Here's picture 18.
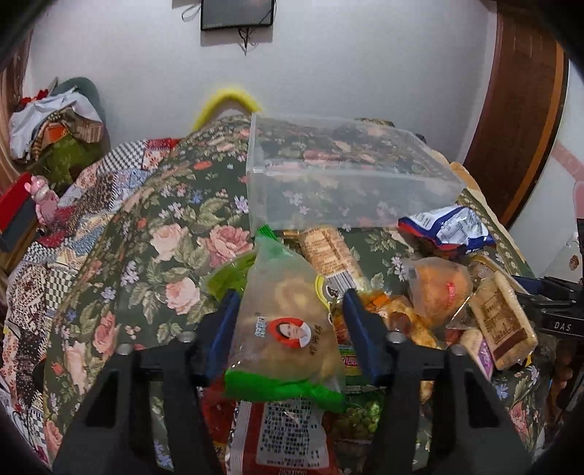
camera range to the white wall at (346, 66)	42.6 inches.
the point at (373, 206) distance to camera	8.5 inches.
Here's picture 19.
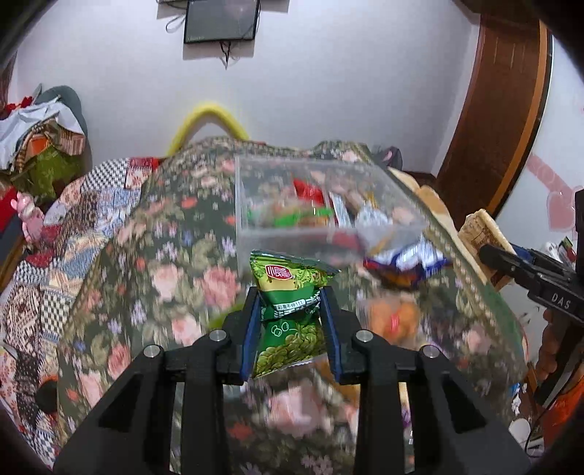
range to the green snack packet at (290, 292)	4.0 inches.
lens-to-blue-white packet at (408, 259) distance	9.7 inches.
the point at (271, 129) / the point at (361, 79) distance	28.8 inches.
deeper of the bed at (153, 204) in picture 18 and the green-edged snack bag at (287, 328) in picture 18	The bed.
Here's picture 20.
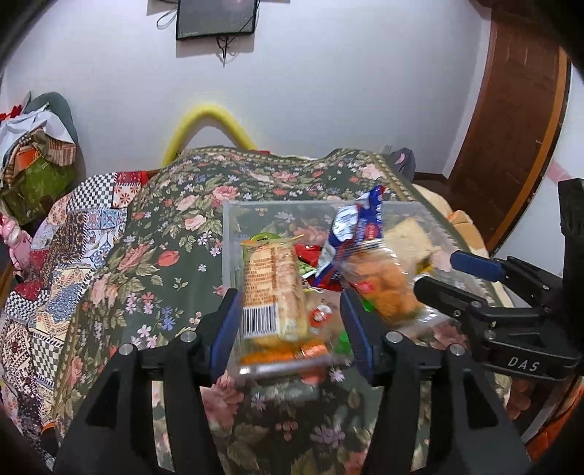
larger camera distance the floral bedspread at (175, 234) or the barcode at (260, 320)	The floral bedspread.
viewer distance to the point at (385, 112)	50.9 inches.
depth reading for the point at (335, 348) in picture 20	5.1 inches.
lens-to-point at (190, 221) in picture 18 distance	9.1 inches.
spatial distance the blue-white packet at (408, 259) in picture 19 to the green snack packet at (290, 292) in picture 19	8.0 inches.
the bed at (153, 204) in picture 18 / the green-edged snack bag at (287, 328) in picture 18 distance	9.8 inches.
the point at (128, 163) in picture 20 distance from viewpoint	42.0 inches.
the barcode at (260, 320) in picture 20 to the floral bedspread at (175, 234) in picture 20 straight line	8.2 inches.
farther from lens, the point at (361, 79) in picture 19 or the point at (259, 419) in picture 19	The point at (361, 79) in picture 19.
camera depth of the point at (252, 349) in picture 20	4.9 inches.
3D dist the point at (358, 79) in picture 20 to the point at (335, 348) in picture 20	57.7 inches.
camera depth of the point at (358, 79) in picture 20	43.1 inches.
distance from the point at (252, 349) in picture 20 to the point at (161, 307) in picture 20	5.4 inches.
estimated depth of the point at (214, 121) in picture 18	21.8 inches.
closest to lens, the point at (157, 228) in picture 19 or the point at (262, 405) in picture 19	The point at (262, 405) in picture 19.
